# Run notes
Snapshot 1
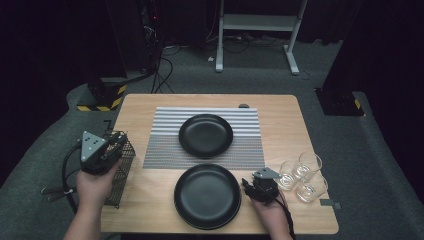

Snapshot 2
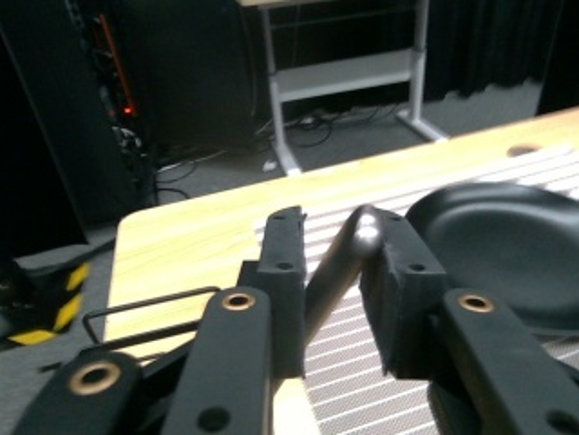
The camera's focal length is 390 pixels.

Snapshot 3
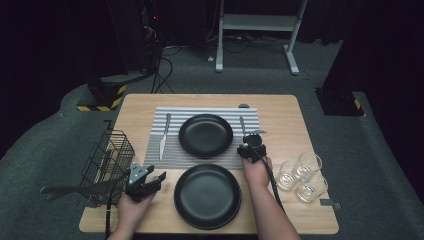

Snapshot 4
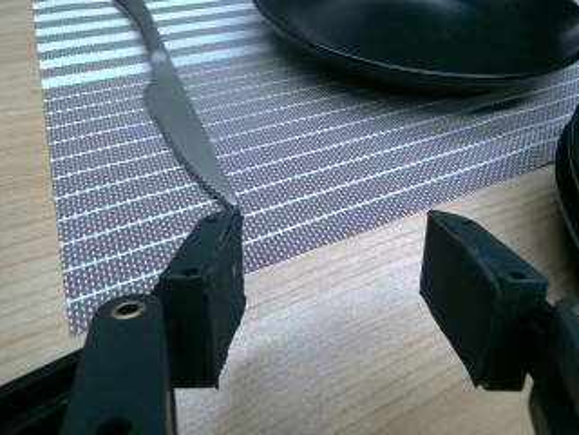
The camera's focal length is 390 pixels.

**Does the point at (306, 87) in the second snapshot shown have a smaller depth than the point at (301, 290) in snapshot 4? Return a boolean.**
false

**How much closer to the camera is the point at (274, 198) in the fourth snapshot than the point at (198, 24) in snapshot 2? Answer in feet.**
4.4 ft

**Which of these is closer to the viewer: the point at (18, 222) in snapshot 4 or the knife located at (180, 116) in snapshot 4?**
the point at (18, 222) in snapshot 4

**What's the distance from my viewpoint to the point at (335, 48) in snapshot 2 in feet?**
6.4 ft

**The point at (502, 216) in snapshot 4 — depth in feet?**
0.5 ft

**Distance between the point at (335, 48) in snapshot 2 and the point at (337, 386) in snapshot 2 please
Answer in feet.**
6.3 ft

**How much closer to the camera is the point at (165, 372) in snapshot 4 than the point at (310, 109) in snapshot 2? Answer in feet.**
7.0 ft

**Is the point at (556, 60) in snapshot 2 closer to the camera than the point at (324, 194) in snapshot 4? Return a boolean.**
false

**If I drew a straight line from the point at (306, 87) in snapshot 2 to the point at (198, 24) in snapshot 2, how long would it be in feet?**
1.8 ft

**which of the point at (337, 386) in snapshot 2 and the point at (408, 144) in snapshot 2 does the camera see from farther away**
the point at (408, 144) in snapshot 2

